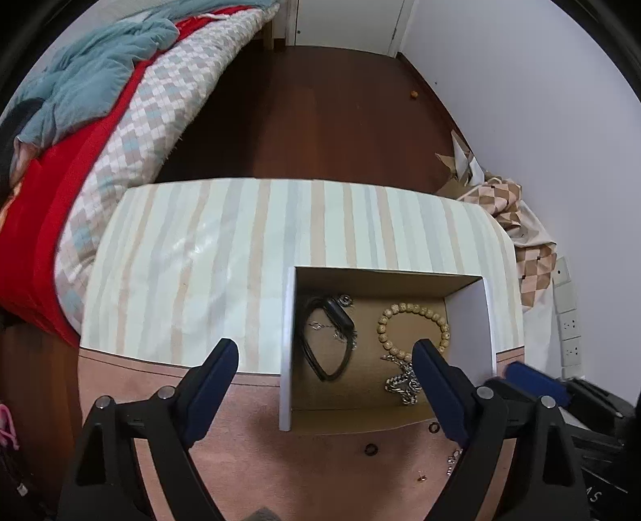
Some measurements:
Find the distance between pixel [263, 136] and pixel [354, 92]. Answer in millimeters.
Roughly 650 millimeters.
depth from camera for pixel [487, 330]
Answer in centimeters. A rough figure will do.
That's 18 centimeters.
